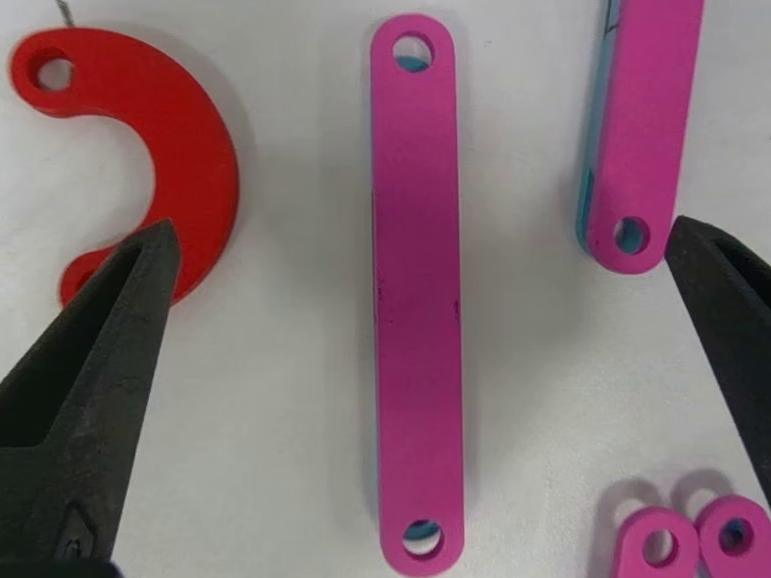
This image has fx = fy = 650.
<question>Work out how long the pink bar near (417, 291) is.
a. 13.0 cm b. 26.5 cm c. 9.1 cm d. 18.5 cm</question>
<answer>a</answer>
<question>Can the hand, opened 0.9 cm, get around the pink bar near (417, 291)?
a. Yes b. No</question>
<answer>b</answer>
